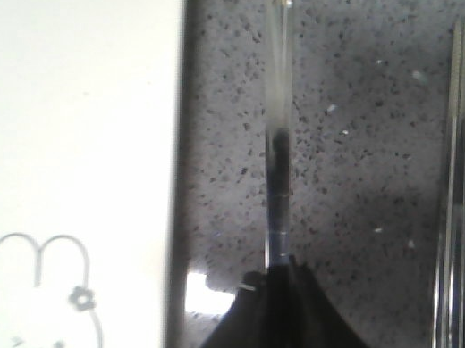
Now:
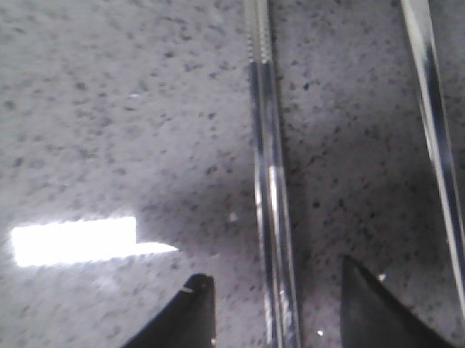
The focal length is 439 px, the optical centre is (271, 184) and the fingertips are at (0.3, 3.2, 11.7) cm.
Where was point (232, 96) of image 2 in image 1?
[427, 143]
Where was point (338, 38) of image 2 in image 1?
out of view
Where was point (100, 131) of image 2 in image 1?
[312, 156]
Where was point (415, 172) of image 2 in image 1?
out of view
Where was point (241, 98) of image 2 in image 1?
[434, 145]
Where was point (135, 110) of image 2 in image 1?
[343, 143]
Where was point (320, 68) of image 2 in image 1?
out of view
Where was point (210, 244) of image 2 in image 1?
[388, 264]
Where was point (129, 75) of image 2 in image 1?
[343, 115]
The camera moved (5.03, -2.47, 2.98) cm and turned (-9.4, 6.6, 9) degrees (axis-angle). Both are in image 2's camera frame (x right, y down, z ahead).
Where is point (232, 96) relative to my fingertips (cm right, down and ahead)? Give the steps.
Same point in image 1: (427, 143)
Lens distortion: small
With the camera's turn undone = (427, 143) rotated by (9.4, -6.6, -9) degrees = (362, 51)
Disparity in x = 362 − 232 = 130 px
Pixels from centre = 362 − 271 = 91 px
Depth = (focal length × move right − pixels from centre × move ahead) ÷ disparity = (439 × 5.03 − 91 × 2.98) ÷ 130 = (2208.17 − 271.18) ÷ 130 = 1936.99 ÷ 130 = 14.9 cm
Right of the camera = (x − centre x) × depth ÷ focal length = (232 − 271) × 14.9 ÷ 439 = -1.3 cm
Down from the camera = (y − centre y) × depth ÷ focal length = (96 − 184) × 14.9 ÷ 439 = -3.0 cm
From the fingertips = (right, down, depth) − fingertips = (-1.3, -3.0, 14.9) − (0.3, 3.2, 11.7) = (-1.6, -6.2, 3.2) cm
Is that point where the fingertips would close? no
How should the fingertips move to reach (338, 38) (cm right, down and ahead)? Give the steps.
Same point in image 1: out of view, so can't triangulate
Depth by eye ≈ 15.0 cm
Right of the camera = (x − centre x) × depth ÷ focal length = (338 − 271) × 15.0 ÷ 439 = 2.3 cm
Down from the camera = (y − centre y) × depth ÷ focal length = (38 − 184) × 15.0 ÷ 439 = -5.0 cm
From the fingertips = (right, down, depth) − fingertips = (2.3, -5.0, 15.0) − (0.3, 3.2, 11.7) = (2.0, -8.2, 3.3) cm
Is that point where the fingertips would close? no
